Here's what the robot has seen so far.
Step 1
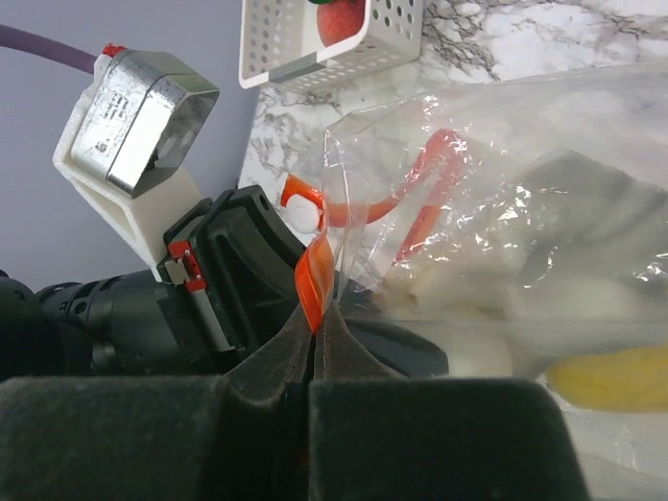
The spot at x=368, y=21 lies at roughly 325 mm from the camera.
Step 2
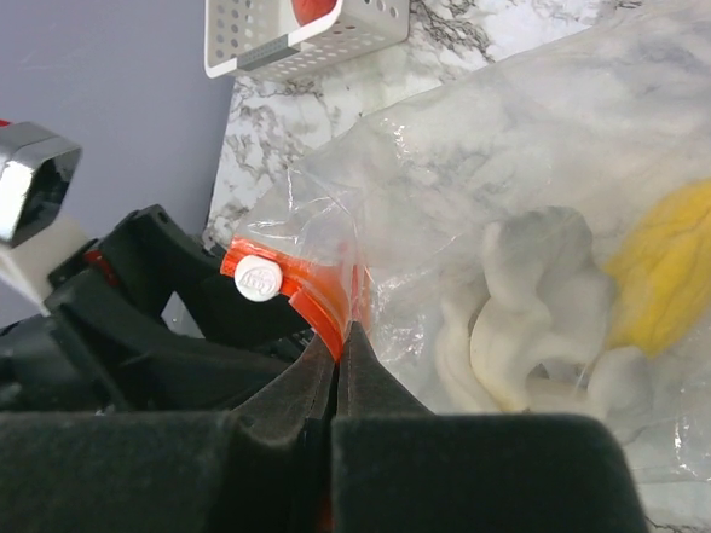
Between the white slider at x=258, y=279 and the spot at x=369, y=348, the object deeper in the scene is the white slider at x=258, y=279.
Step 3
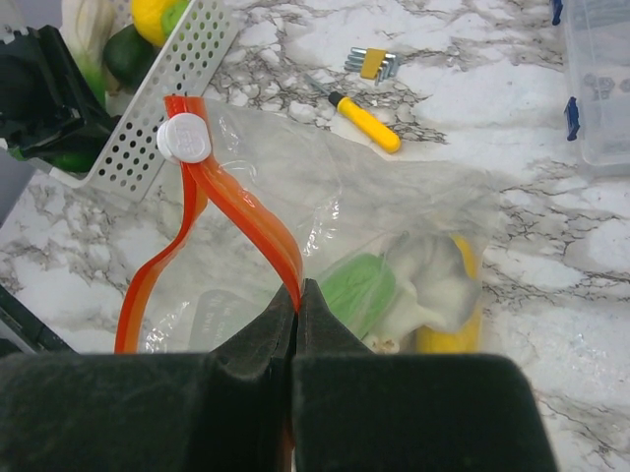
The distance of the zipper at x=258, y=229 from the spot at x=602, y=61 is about 371 mm.
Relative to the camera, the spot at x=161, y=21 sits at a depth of 475 mm.
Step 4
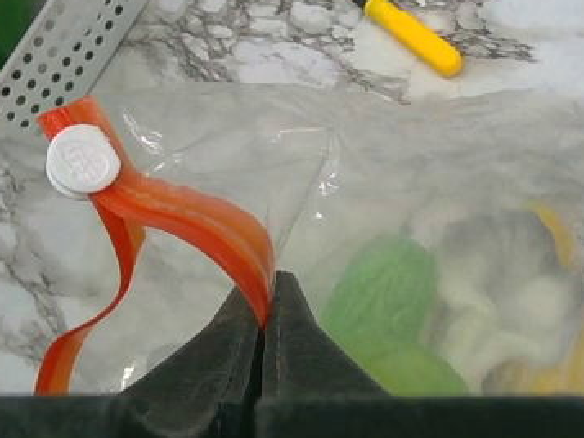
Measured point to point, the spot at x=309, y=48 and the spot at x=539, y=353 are 269 mm apart.
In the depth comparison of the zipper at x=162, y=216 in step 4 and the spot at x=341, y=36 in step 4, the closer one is the zipper at x=162, y=216 in step 4.
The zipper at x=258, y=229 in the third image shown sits 112 mm from the camera.
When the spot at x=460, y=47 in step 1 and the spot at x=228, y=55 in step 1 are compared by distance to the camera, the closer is the spot at x=460, y=47 in step 1.
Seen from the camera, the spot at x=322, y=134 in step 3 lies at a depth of 417 mm.
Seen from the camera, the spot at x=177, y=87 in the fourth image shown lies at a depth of 502 mm.
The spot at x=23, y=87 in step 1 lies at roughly 477 mm from the camera.
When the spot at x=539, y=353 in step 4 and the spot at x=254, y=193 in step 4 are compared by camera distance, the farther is the spot at x=254, y=193 in step 4.
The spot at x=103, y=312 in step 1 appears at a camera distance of 176 mm.
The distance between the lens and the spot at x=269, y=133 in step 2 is 549 mm.
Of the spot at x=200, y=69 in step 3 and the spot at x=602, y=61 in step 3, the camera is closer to the spot at x=602, y=61 in step 3.
